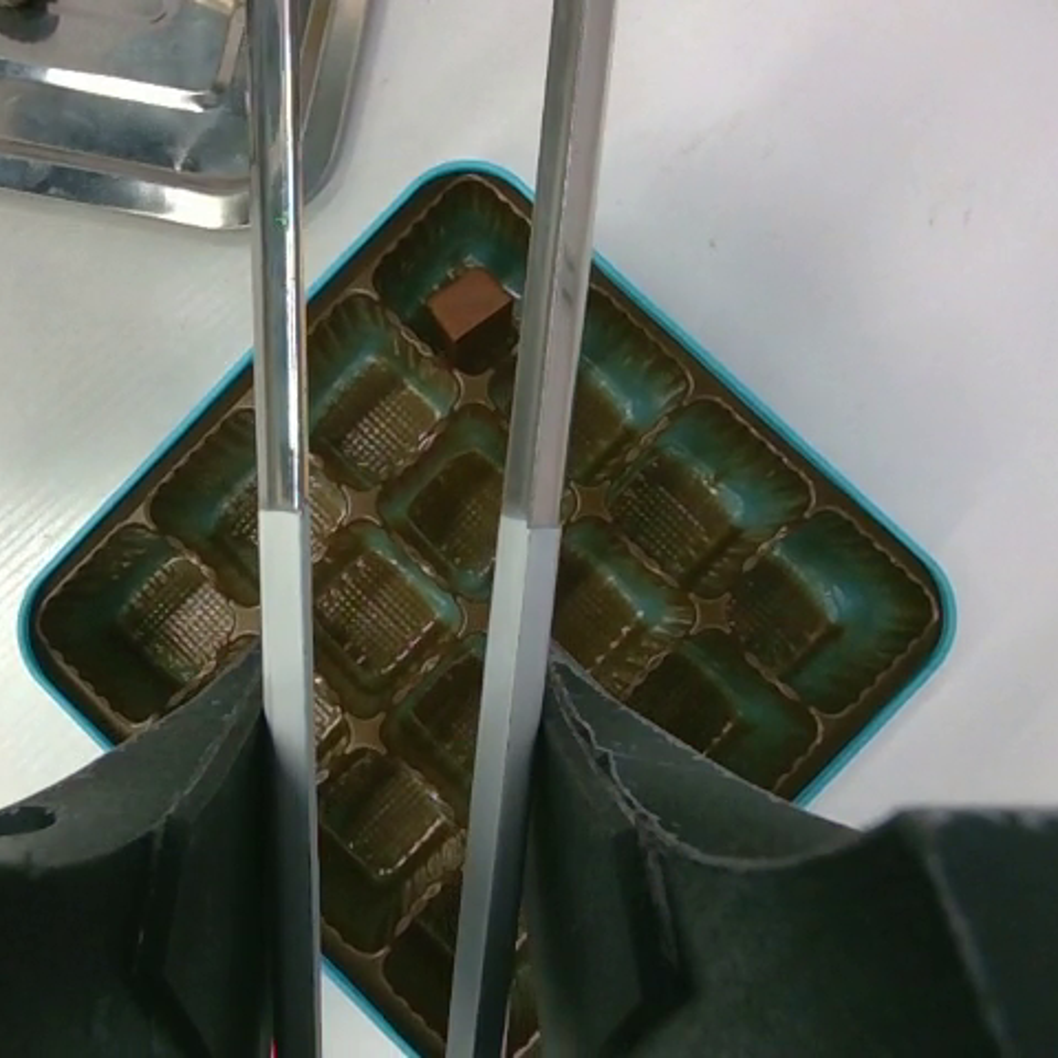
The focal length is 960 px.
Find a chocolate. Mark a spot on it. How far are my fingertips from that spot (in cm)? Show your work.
Where the fingertips would meet: pixel (403, 639), depth ≈ 15.0 cm
Chocolate: pixel (474, 307), depth ≈ 26.4 cm
Ahead = object depth - fingertip depth = 26.4 - 15.0 = 11.4 cm
Right of the fingertips ≈ 1.8 cm
Down from the fingertips ≈ -7.9 cm
Distance = √(ahead² + right² + down²) = √(11.4² + 1.8² + (-7.9)²) = 14.0 cm
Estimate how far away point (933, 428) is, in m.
0.297
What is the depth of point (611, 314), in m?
0.256
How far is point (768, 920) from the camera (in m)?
0.046
